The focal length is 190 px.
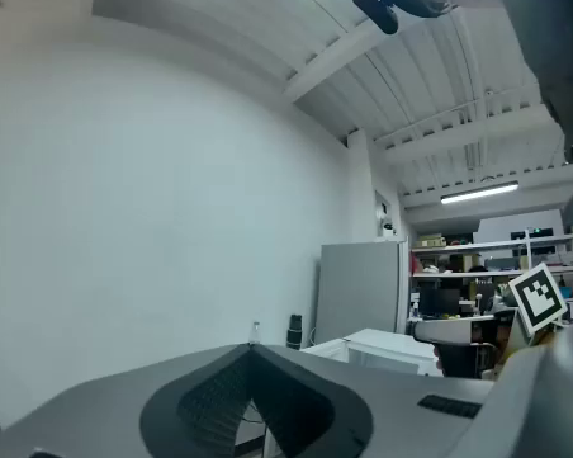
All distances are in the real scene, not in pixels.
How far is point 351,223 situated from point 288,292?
1086 mm

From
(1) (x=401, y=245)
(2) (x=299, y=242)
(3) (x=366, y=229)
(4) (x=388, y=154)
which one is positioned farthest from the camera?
(4) (x=388, y=154)

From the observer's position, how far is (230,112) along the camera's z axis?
1.13 meters

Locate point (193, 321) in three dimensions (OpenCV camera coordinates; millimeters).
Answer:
(-432, 438, 776)

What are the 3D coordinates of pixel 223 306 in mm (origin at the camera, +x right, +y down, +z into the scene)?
(-314, 396, 897)

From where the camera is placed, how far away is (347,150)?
87.17 inches

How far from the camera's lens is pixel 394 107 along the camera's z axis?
181.2 cm

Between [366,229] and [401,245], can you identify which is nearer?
[401,245]

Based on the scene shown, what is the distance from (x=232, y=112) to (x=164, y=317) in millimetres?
1269

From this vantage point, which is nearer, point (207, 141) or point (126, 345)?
point (126, 345)

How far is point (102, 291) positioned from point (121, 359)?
1.014ft

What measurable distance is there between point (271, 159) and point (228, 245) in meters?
0.70

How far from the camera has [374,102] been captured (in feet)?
5.90

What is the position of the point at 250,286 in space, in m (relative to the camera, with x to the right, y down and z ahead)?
(-0.198, 0.320, 1.029)

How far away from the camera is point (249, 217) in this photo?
1.10m

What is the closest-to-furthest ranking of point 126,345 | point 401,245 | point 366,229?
point 126,345, point 401,245, point 366,229

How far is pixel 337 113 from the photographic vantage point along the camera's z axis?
2003mm

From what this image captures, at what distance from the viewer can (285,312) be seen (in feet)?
3.87

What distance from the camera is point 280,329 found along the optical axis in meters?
1.13

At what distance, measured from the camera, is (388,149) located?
2.47 m

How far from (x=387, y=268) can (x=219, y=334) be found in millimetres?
986

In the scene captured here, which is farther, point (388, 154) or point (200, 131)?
point (388, 154)

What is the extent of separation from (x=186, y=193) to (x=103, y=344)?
30.99 inches
